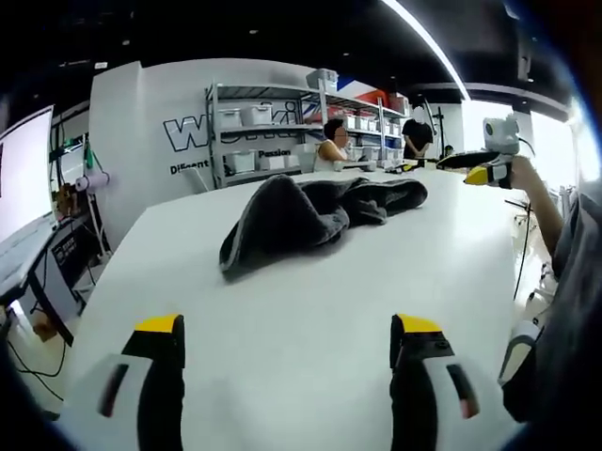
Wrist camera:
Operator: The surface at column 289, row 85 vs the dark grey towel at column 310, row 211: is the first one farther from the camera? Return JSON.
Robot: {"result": true}
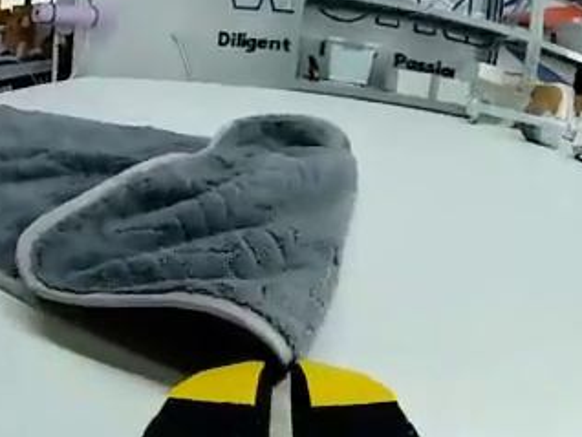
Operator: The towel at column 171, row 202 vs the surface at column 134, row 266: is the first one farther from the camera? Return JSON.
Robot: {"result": true}
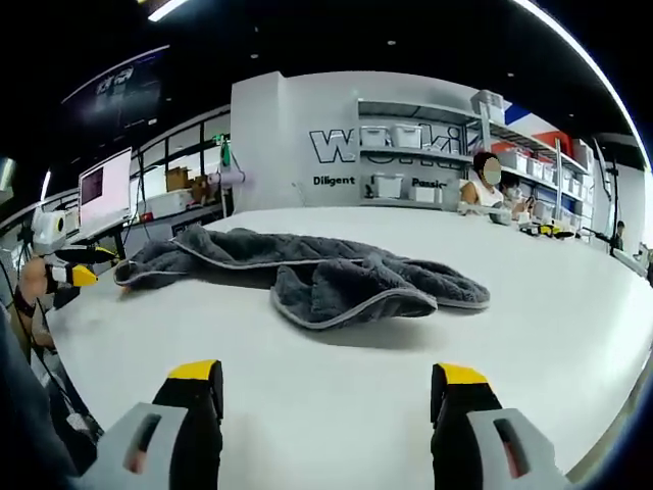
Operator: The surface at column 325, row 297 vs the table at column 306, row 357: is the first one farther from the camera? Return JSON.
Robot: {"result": true}
